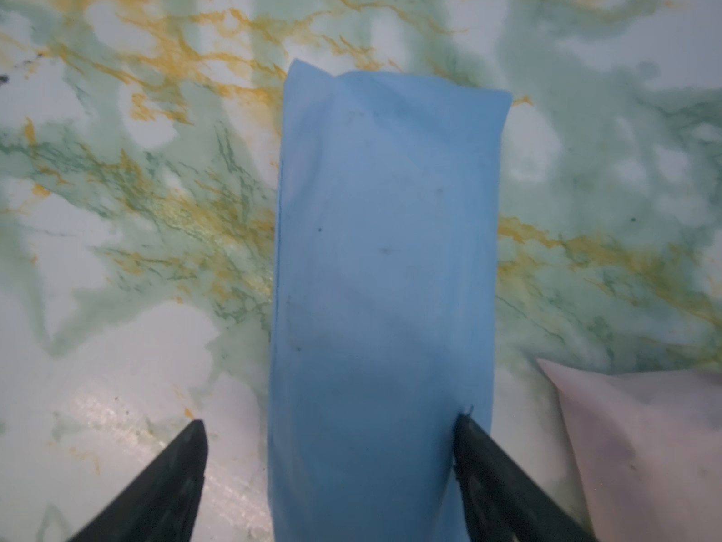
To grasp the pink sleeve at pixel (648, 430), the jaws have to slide right.
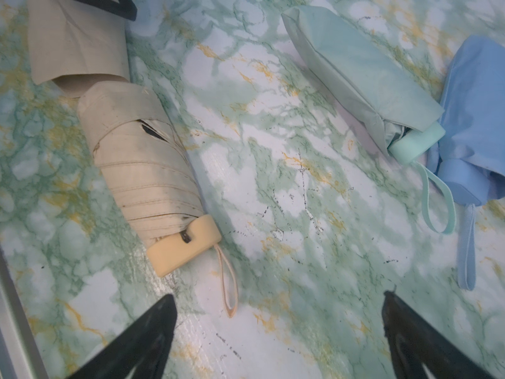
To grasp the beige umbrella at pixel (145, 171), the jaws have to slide left.
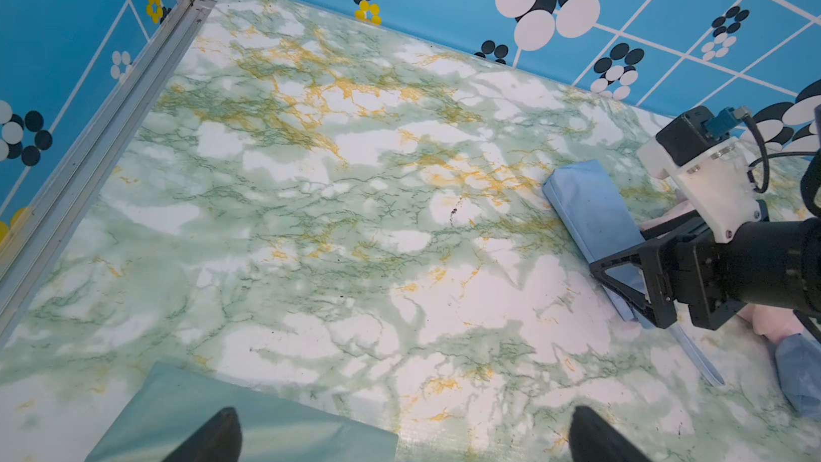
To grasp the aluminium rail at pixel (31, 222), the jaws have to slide left.
